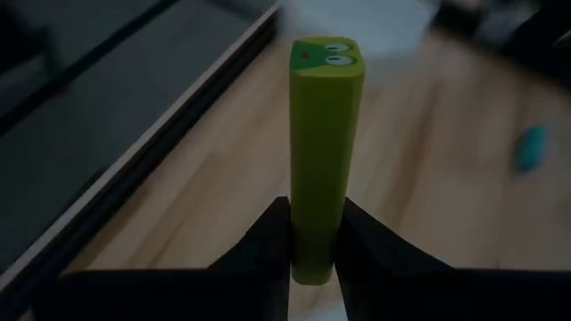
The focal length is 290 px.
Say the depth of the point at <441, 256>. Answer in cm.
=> 32.7 centimeters
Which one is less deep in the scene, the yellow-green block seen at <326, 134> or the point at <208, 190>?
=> the yellow-green block seen at <326, 134>
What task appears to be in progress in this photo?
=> The gripper appears to be picking up or moving an object above a wooden surface.
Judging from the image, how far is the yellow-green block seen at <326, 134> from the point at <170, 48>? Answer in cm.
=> 166.9 centimeters
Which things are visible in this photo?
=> A yellow-green block with cartoon eyes, dark gripper fingers, a wooden surface, a small blurry teal object and a dark area with a black edge are visible.
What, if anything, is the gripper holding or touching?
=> A yellow-green block with cartoon eyes
